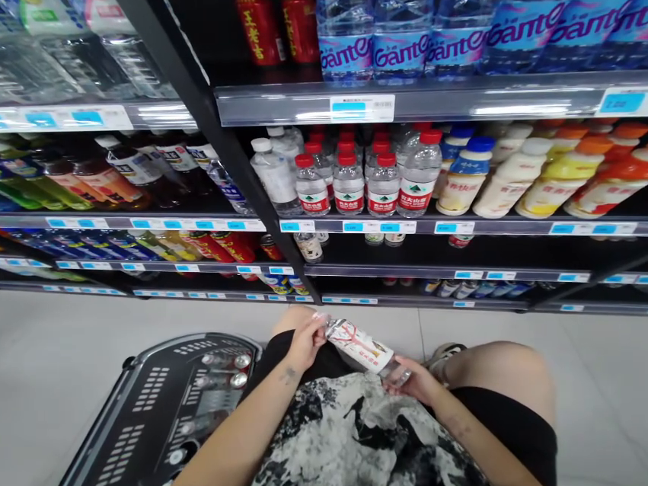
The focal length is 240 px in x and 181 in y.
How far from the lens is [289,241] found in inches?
25.23

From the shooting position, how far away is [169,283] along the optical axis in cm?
129.7

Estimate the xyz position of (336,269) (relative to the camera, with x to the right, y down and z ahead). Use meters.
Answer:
(0.047, 0.118, 0.848)

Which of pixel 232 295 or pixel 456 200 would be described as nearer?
pixel 456 200

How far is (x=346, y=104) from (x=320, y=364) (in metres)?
0.61

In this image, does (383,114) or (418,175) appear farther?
(418,175)

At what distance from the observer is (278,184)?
44.4 cm

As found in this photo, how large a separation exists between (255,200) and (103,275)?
121.9 cm

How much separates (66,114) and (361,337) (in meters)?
0.66

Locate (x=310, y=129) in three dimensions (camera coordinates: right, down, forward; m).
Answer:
(-0.026, -0.307, 0.481)

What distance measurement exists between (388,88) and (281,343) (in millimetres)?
631

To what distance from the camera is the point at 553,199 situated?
40.0 centimetres

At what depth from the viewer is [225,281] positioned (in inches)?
50.12

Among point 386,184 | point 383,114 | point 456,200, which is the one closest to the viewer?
point 383,114

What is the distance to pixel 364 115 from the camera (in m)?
0.29

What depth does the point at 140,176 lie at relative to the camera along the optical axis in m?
0.51

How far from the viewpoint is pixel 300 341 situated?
19.48 inches

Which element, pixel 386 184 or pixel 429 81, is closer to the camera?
pixel 429 81

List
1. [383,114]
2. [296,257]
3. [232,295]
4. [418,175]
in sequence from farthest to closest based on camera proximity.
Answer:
[232,295], [296,257], [418,175], [383,114]

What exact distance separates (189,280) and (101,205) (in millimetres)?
743

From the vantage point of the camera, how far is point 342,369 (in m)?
0.53

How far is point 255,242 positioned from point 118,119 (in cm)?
50.2

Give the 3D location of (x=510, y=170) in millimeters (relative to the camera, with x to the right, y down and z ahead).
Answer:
(314, -161, 368)
